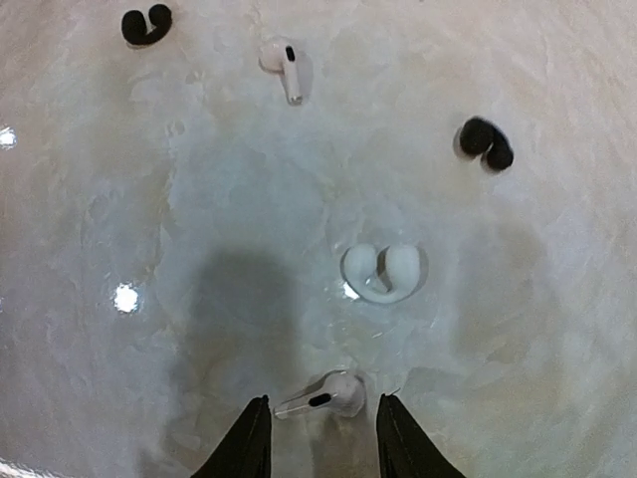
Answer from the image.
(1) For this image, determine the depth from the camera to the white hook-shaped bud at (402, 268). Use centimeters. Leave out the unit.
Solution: 12.7
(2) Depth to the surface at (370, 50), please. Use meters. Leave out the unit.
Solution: 0.145
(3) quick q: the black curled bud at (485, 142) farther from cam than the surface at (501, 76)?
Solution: no
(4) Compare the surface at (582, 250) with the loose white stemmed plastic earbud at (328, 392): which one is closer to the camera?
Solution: loose white stemmed plastic earbud at (328, 392)
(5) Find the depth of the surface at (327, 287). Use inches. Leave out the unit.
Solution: 4.9
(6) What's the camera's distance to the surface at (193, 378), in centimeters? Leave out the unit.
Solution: 11.7
